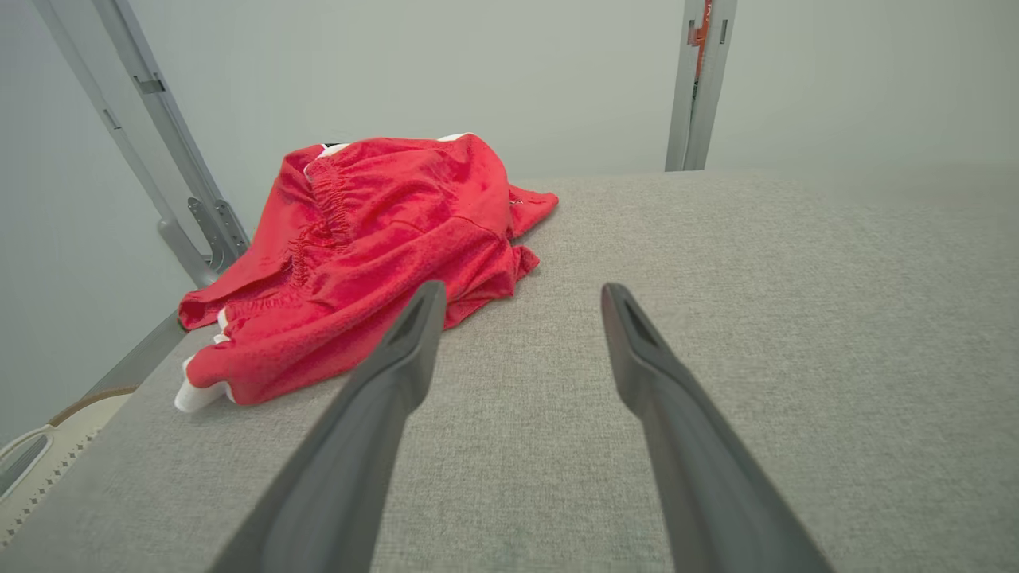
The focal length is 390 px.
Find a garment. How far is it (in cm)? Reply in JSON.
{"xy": [373, 247], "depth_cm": 23.9}
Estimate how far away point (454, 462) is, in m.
0.188
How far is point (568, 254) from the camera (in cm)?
31.1
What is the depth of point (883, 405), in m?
0.184
